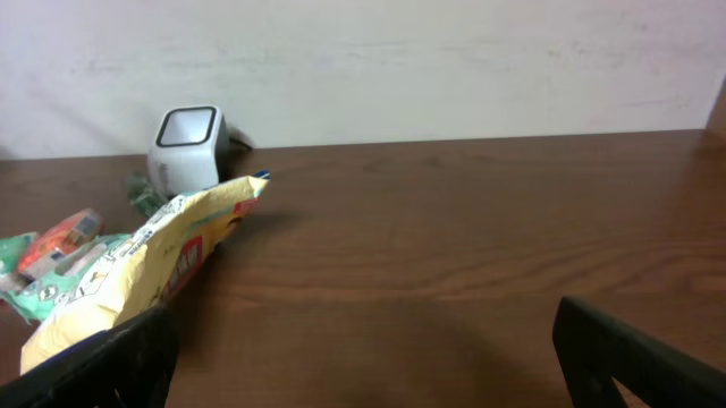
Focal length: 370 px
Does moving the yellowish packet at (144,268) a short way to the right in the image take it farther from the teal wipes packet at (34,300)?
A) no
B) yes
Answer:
B) yes
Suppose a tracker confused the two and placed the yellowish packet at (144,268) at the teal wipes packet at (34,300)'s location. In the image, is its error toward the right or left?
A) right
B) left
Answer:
B) left
